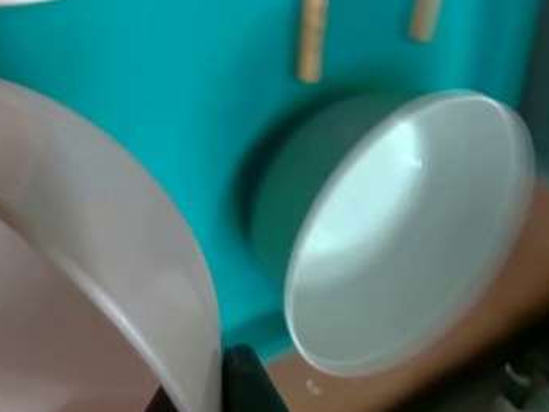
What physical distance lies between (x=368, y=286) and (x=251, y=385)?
188 millimetres

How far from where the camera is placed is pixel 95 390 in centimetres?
12.3

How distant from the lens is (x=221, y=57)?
0.18 m

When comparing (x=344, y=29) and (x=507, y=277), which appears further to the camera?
(x=507, y=277)

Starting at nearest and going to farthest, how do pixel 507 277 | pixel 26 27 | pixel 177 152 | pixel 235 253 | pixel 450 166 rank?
1. pixel 26 27
2. pixel 177 152
3. pixel 235 253
4. pixel 450 166
5. pixel 507 277

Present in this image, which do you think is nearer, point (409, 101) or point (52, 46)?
point (52, 46)

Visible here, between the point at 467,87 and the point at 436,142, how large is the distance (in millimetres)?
39

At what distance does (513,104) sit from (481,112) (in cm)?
7.4

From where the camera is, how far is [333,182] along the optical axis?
0.17 m

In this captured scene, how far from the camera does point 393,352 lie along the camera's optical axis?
0.24 m

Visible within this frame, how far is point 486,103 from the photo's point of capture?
0.631 ft

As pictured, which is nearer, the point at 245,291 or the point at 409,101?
the point at 409,101

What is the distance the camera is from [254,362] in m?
0.09

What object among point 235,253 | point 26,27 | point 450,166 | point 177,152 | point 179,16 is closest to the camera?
point 26,27

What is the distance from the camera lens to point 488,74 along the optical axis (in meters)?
0.25

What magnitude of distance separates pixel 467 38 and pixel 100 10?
0.553 ft

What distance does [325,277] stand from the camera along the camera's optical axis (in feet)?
0.83

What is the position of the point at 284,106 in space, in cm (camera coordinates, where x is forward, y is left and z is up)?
(20.0, -0.4, 3.9)

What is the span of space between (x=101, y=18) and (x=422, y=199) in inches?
6.78

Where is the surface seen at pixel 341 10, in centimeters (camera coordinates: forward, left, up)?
(19.4, -2.5, 7.4)

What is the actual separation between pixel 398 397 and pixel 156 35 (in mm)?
304

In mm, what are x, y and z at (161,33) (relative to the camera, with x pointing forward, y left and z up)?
(161, 36, 56)

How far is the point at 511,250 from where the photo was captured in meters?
0.36
